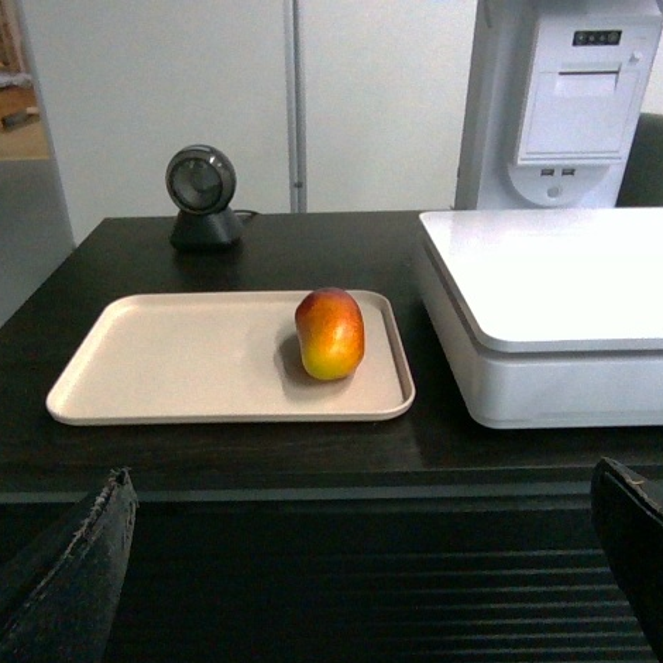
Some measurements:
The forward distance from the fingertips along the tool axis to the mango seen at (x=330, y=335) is 33.7 centimetres.
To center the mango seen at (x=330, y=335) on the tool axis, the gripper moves 1.0 centimetres right and 15.9 centimetres down.
